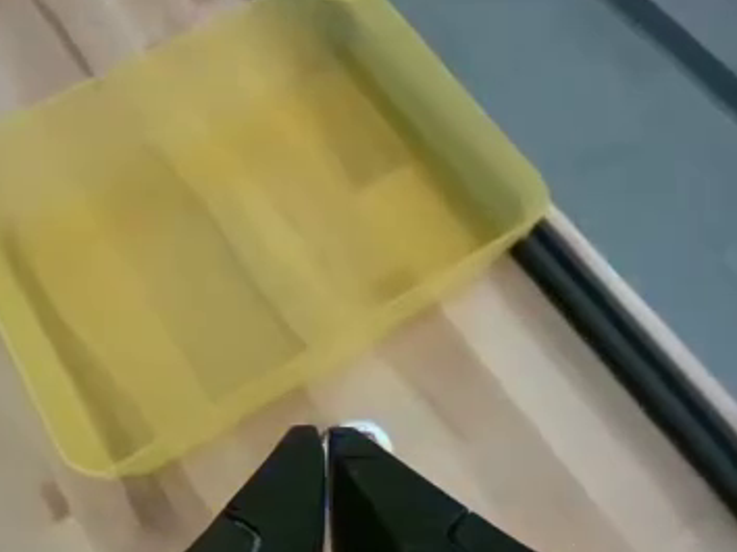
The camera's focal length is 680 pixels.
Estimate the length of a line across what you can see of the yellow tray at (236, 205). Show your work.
Physical size ≈ 18.8 cm
Opposite edges: (154, 51), (328, 366)
Size in pixels = √((328 − 154)² + (366 − 51)²) = 360 px
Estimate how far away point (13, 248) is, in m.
0.389
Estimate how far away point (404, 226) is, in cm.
38.8
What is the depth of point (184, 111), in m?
0.395
